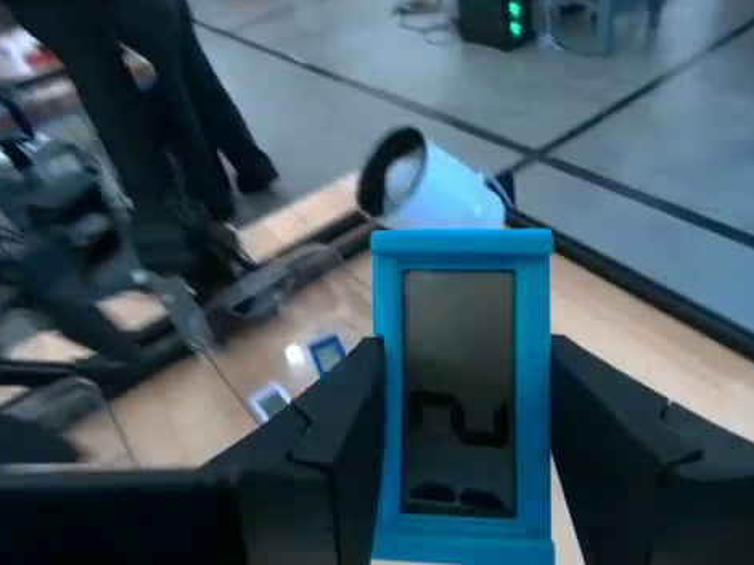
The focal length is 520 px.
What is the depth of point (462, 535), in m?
0.098
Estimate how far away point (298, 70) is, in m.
3.789
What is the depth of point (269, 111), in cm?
329.1
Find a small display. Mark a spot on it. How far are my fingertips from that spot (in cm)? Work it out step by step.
Where the fingertips would meet: at (471, 362), depth ~ 10.9 cm
Small display: at (457, 301), depth ~ 10.0 cm
Ahead = object depth - fingertip depth = 10.0 - 10.9 = -0.9 cm
Right of the fingertips ~ -0.3 cm
Down from the fingertips ~ -1.3 cm
Distance = sqrt(ahead**2 + right**2 + down**2) = sqrt((-0.9)**2 + (-0.3)**2 + (-1.3)**2) = 1.6 cm
